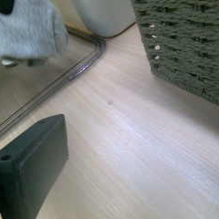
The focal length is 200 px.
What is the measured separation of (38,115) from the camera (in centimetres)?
23.3

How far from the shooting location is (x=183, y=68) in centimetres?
15.3

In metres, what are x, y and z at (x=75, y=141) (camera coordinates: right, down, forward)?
(-0.030, 0.029, 0.187)

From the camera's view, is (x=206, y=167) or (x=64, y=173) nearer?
(x=206, y=167)

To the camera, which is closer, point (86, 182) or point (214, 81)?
point (214, 81)

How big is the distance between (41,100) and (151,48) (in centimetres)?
14.4

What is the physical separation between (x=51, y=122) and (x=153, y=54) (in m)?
0.121

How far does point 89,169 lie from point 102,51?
15.7 cm

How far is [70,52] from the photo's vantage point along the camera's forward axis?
29.5cm

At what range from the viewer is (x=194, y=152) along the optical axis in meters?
0.134

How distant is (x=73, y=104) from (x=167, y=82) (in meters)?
0.103

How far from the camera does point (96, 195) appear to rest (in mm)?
146

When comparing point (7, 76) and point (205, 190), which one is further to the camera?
point (7, 76)

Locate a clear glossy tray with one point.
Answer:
(43, 93)

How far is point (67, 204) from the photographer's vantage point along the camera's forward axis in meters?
0.152

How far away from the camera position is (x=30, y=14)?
20.8 cm

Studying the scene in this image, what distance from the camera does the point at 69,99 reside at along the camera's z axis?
0.228 meters

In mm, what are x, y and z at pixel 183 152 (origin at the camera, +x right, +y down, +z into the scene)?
(54, 31, 137)
